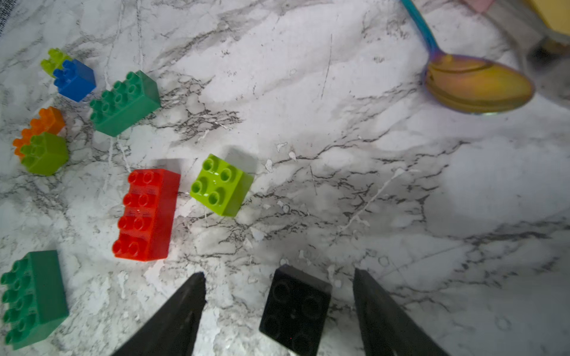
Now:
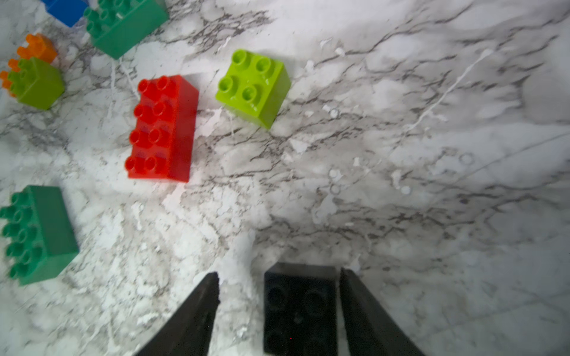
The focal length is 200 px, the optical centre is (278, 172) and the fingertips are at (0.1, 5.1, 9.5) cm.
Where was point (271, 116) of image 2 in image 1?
[236, 208]
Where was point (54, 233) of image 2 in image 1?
[47, 298]
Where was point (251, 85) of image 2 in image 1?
[217, 188]
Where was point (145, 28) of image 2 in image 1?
[139, 114]
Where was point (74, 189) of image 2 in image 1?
[70, 253]
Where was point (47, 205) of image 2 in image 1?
[44, 270]
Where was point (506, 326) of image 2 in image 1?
out of view
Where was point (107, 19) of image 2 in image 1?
[108, 111]
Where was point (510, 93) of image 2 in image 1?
[415, 208]
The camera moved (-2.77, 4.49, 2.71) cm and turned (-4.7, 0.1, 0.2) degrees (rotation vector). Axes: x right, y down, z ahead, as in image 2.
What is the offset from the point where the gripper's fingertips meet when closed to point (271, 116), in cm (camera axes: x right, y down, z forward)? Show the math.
In image 1: (236, 208)
Lens distortion: small, but non-square pixels can throw off triangulation
Estimated depth ≈ 12.1 cm
Right of the camera ≈ -0.4 cm
Down from the camera ≈ -3.2 cm
Offset = (right, down, depth) - fingertips = (-0.4, -3.2, 12.1) - (0.1, 5.1, 9.5) = (-0.5, -8.3, 2.6) cm
Between the fingers? no
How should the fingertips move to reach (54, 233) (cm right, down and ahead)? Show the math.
In image 1: (47, 298)
Lens distortion: small, but non-square pixels can throw off triangulation
Estimated depth ≈ 15.0 cm
Right of the camera ≈ -16.9 cm
Down from the camera ≈ 4.3 cm
Offset = (right, down, depth) - fingertips = (-16.9, 4.3, 15.0) - (0.1, 5.1, 9.5) = (-17.0, -0.8, 5.5) cm
Between the fingers? no
